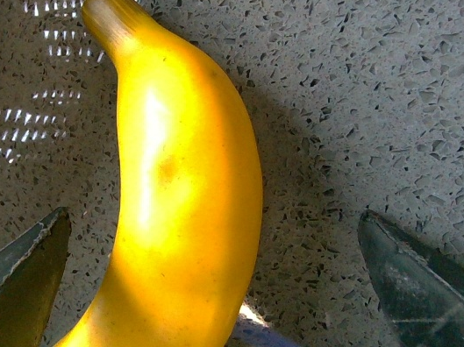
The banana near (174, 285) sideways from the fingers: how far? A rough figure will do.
Should be 10 millimetres left.

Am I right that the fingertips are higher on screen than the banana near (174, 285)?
Yes.

